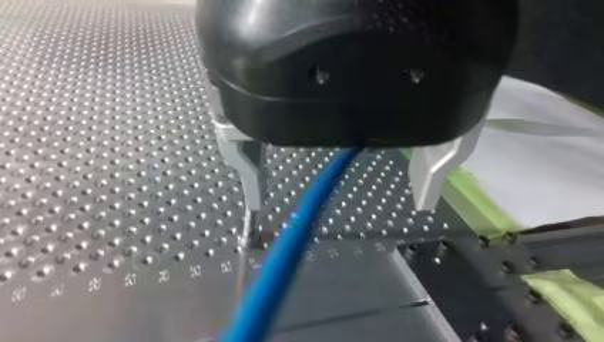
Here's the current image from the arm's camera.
**I'd like the distance from the camera to the point at <576, 22>. Give it in mm. Number only.**
729

**I'd like the distance from the camera to the point at <410, 255>. Give it in mm. Number only.**
325

**I'd like the distance from the camera to the point at <69, 120>. Give it in mm. Number only.**
416

**I'd like the distance from the camera to the point at <117, 235>. Give it in mm. Number only.**
301

**I'd like the distance from the camera to the point at <513, 278>. Give it in mm. Number only.**
331

